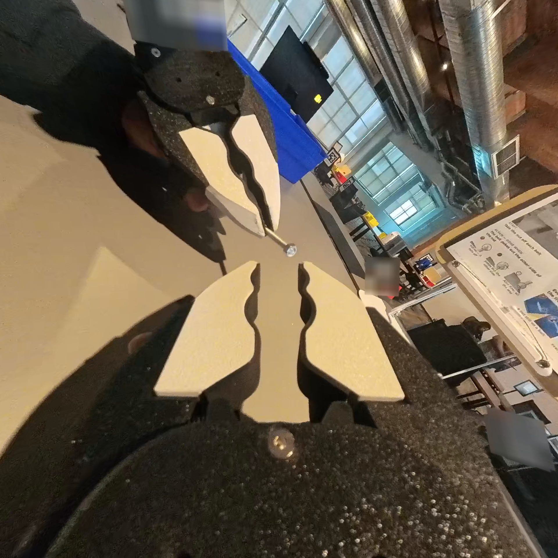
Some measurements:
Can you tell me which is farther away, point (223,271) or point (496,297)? point (496,297)
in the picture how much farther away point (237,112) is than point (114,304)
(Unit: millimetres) 44 mm
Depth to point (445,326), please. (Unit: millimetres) 2367 mm
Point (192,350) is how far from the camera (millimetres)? 72 mm
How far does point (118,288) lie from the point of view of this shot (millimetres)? 148 mm
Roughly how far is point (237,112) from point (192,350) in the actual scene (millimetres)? 191 mm
